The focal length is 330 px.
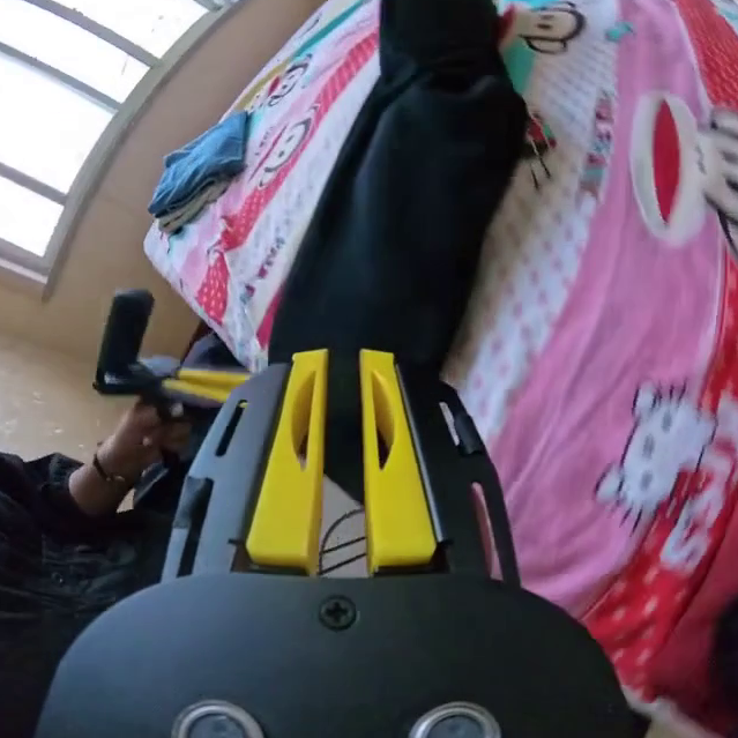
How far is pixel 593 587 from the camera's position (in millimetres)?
179

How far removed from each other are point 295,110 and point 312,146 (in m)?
0.289

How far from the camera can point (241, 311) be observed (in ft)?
1.591

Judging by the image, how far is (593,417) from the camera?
21.3cm

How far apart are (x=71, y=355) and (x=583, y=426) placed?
2374 millimetres

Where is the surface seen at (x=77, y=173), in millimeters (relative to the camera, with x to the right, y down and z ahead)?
(-1603, -1108, 1151)

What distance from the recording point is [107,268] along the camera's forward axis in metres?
1.466

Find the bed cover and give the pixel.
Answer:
(638, 352)

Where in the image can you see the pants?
(418, 179)

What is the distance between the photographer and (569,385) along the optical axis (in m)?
0.228

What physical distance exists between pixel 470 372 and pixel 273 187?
0.543m

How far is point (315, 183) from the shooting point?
1.586 ft

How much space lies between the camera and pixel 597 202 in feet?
0.815

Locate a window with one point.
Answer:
(14,110)

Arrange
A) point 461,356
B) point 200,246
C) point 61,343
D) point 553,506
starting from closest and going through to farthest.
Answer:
1. point 553,506
2. point 461,356
3. point 200,246
4. point 61,343

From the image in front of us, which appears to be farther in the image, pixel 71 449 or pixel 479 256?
pixel 71 449

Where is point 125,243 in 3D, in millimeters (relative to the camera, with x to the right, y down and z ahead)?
(-1401, -738, 1470)

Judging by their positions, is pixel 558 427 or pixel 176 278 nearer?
pixel 558 427

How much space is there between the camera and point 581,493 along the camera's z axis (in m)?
0.203

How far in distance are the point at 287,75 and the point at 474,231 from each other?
1055 mm
